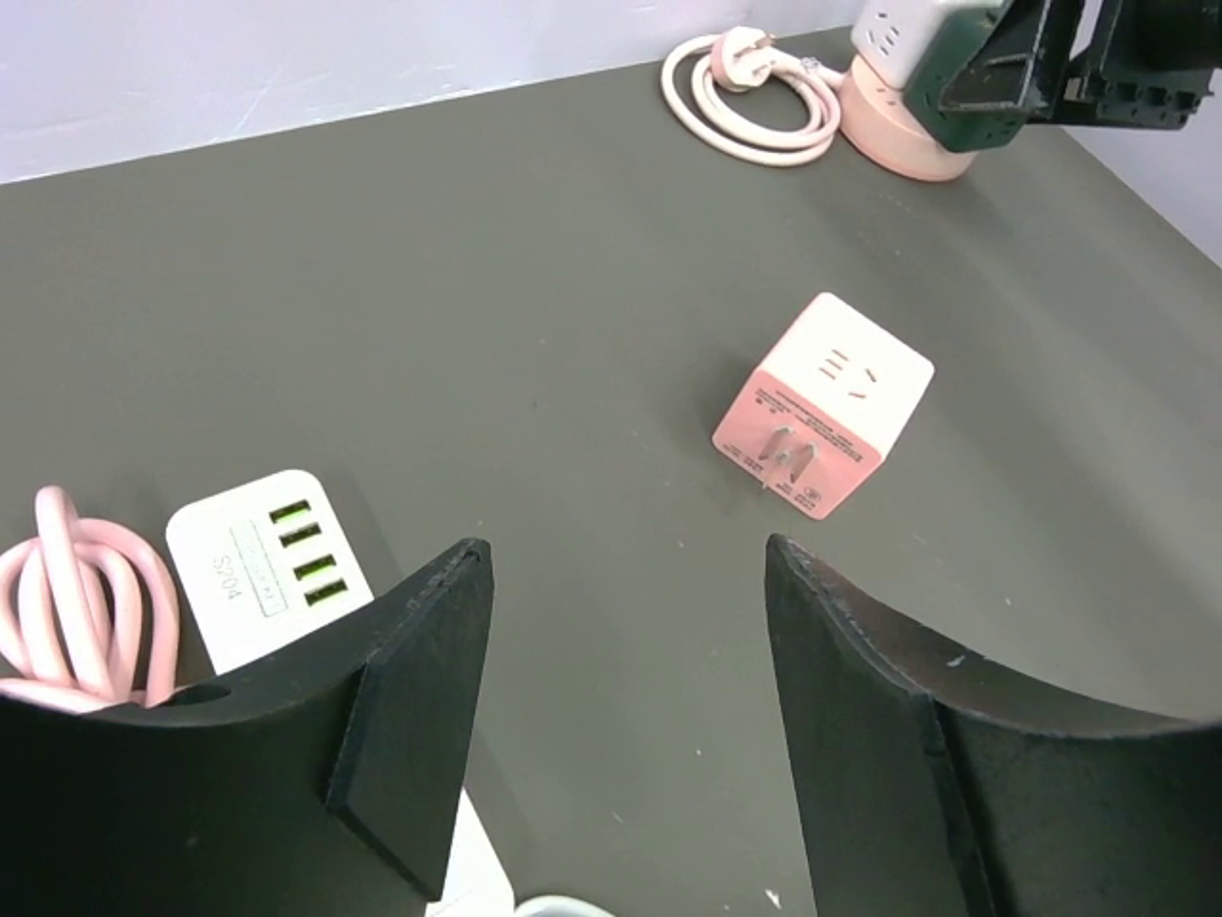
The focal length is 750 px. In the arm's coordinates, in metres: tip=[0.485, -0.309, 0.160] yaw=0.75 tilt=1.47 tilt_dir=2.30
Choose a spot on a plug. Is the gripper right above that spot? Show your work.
Plug: pixel (821, 411)
Where the gripper would land: (540, 728)
Offset right in the image ≈ 0.092 m
Offset up in the image ≈ 0.107 m
Image right, in the arm's axes = (cos(yaw), sin(yaw)) = (cos(0.75), sin(0.75)) = (0.732, 0.682)
Image up, in the arm's axes = (-sin(yaw), cos(yaw)) = (-0.682, 0.732)
Move = offset right · image right + offset up · image up = 0.092 · (0.732, 0.682) + 0.107 · (-0.682, 0.732) = (-0.006, 0.141) m
Goal = tip + move = (0.485, -0.309) + (-0.006, 0.141) = (0.479, -0.168) m
Distance to move = √((-0.006)² + 0.141²) = 0.141 m
Lined up (within 0.02 m)? 0.141 ≥ 0.02, so no
